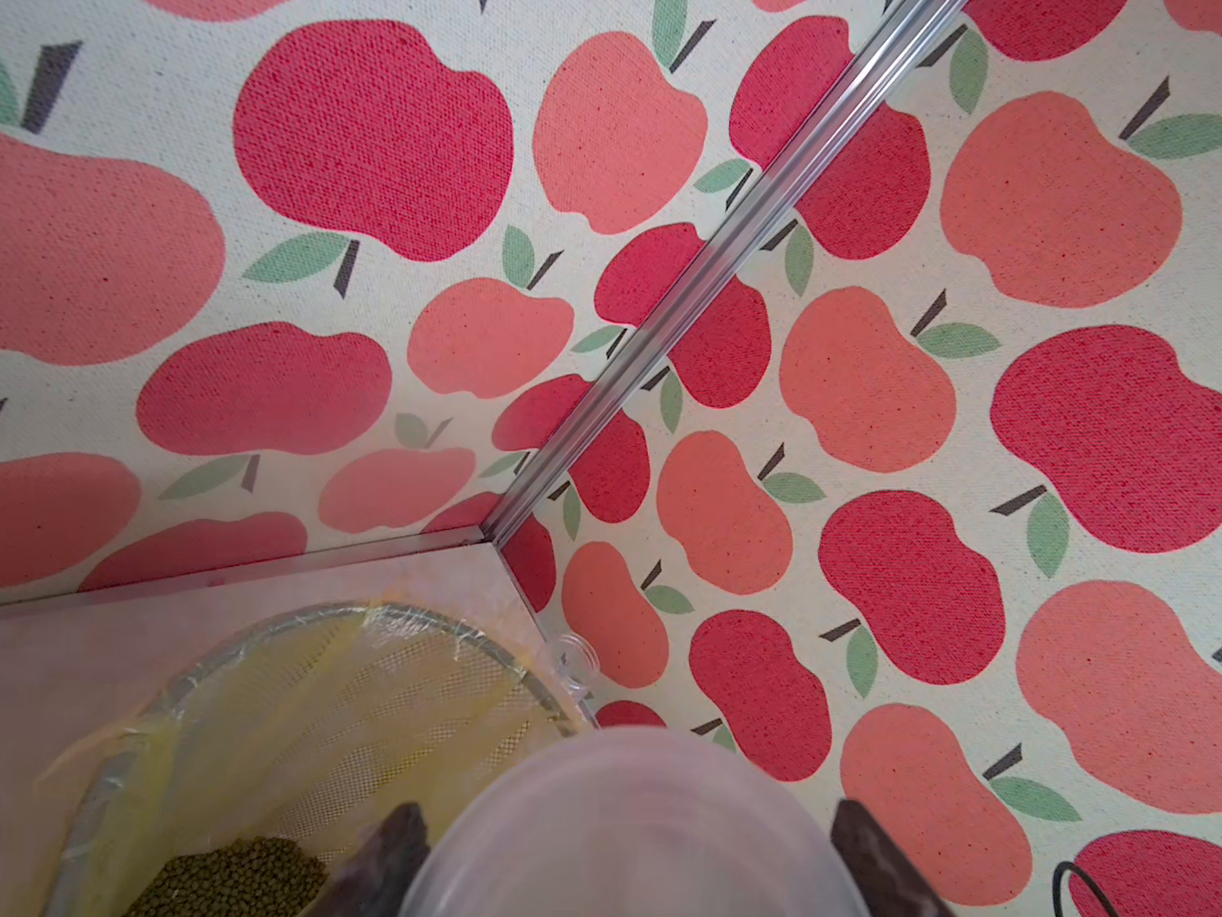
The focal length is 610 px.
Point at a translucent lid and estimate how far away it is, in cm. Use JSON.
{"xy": [719, 907], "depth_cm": 8.1}
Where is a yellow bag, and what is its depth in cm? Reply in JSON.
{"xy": [345, 711], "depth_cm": 34.3}
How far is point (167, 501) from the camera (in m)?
0.49
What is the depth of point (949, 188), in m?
0.57
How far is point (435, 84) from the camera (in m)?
0.38
